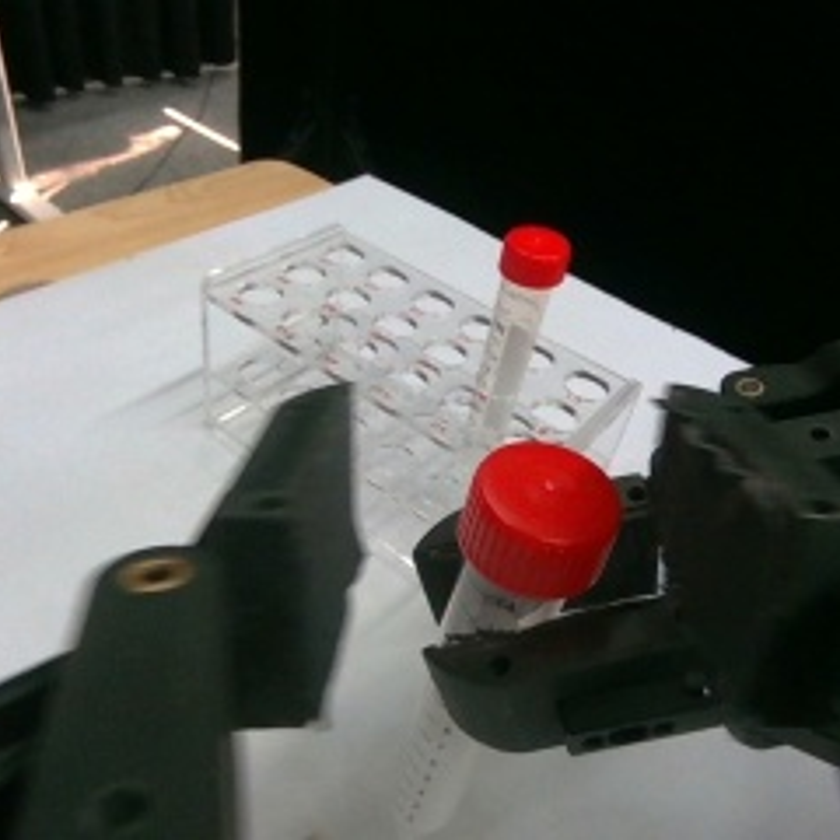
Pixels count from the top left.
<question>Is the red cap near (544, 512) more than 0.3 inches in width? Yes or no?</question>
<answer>Yes.</answer>
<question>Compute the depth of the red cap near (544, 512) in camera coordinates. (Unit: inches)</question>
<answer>Approximately 4 inches.</answer>
